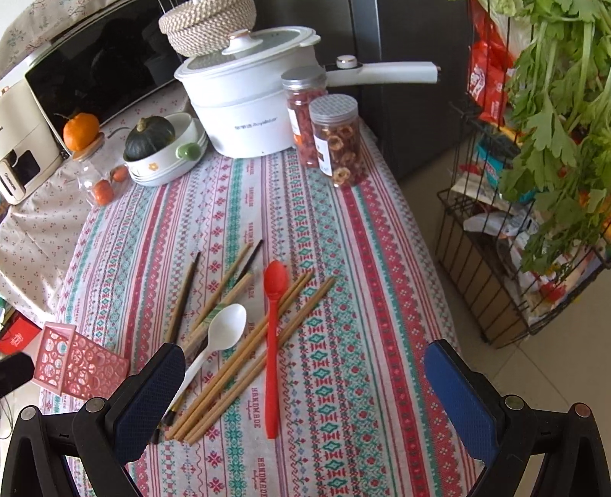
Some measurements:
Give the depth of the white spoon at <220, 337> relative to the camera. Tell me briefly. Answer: Around 282 mm.
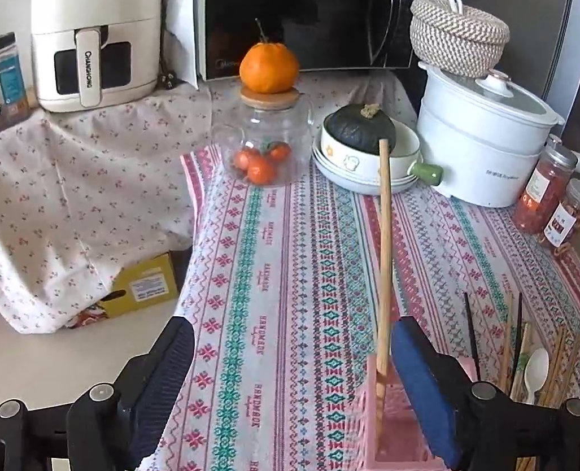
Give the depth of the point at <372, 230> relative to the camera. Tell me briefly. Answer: Around 451 mm.
